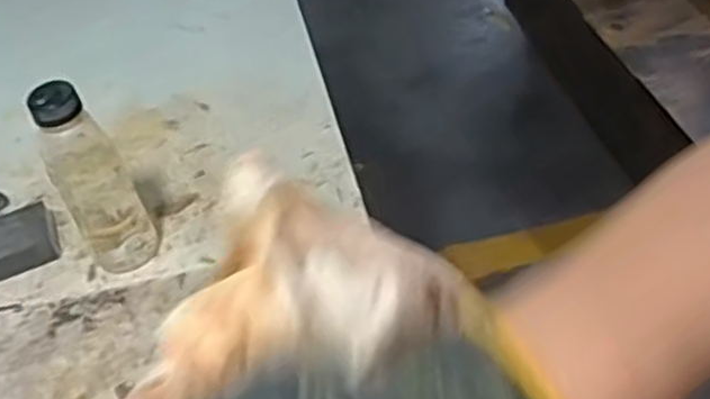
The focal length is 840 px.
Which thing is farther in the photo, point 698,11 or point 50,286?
point 698,11

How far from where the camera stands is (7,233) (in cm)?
85.4

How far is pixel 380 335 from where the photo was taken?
26.3cm

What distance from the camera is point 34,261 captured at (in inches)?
32.60

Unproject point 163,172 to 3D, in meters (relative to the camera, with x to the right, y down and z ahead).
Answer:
(-0.209, -0.030, 0.920)

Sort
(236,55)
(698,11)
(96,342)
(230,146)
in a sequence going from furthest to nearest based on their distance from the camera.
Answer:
(698,11)
(236,55)
(230,146)
(96,342)

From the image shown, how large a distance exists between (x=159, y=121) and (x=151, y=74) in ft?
0.475

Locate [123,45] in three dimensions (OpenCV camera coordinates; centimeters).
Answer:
(-32.9, -22.0, 118.9)

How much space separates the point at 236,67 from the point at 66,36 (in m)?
0.288

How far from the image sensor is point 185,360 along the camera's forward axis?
289mm

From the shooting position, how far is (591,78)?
203.8cm

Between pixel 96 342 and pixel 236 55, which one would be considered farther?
pixel 236 55

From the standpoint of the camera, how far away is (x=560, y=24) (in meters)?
2.166

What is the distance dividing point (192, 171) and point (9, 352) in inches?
10.67

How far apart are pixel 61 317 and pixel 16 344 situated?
0.042m

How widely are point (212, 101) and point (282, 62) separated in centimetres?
10.5

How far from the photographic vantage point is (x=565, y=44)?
217.8 cm

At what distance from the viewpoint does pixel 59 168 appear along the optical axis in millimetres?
731

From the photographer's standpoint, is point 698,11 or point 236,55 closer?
point 236,55

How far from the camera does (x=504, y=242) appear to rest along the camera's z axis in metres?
1.909

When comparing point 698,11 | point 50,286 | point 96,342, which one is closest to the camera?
point 96,342

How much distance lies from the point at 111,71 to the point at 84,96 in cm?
6.3

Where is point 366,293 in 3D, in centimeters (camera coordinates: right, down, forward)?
(0.4, 3.0, 27.3)
